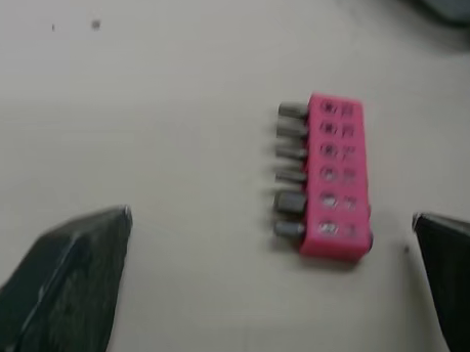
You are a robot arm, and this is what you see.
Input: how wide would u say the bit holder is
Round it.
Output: 3 cm.
